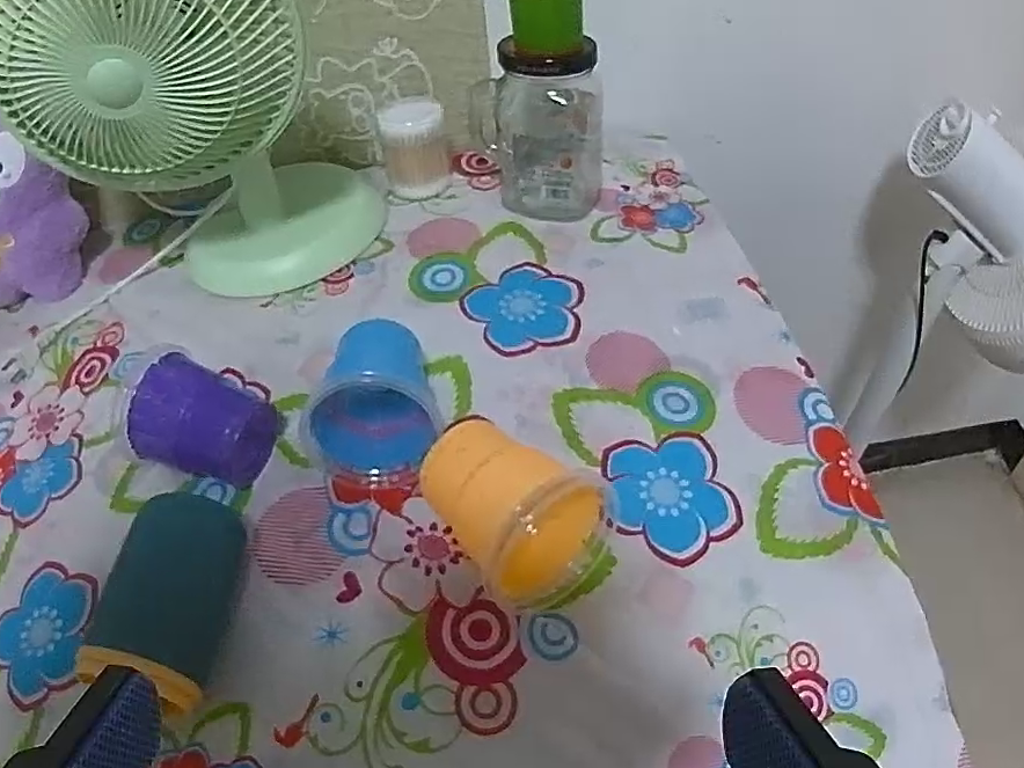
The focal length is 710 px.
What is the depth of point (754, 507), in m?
0.370
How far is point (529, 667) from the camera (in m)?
0.335
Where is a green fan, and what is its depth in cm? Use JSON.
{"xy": [140, 24], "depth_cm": 30.8}
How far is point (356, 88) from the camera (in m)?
0.570
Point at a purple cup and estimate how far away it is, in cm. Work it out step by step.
Position in the image: (185, 417)
Opposite edges: (178, 467), (225, 379)
Apparent size = √((225 - 178)² + (467 - 379)²) = 100 px
Physical size ≈ 5.8 cm
Distance from the camera = focal length · physical size / apparent size = 710 · 5.8 / 100 = 41.2 cm
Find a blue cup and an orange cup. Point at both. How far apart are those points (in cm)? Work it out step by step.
Blue cup: at (372, 422), depth ≈ 40.3 cm
Orange cup: at (526, 516), depth ≈ 30.3 cm
Difference across the image ≈ 8.9 cm
Depth difference = 40.3 - 30.3 = 10.0 cm
Distance = √(difference across the image² + depth difference²) = √(8.9² + 10.0²) = 13.4 cm
